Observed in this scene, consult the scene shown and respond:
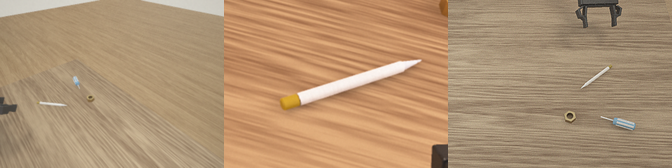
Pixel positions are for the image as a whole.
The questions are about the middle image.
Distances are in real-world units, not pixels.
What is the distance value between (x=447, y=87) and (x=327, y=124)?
124 millimetres

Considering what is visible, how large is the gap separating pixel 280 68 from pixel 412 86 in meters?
0.120

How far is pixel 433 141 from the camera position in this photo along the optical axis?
0.275 m

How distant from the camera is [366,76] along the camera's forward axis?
0.300 metres

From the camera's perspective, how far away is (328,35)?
0.344 m

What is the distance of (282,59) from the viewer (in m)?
0.312

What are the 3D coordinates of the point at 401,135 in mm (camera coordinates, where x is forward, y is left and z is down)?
(275, -53, 41)

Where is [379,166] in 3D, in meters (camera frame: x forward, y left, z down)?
(0.252, -0.032, 0.062)

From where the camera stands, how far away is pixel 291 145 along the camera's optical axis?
0.832 feet

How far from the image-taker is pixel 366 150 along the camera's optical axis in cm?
26.0

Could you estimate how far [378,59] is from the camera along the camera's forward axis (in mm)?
331

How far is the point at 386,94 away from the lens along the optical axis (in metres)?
0.302
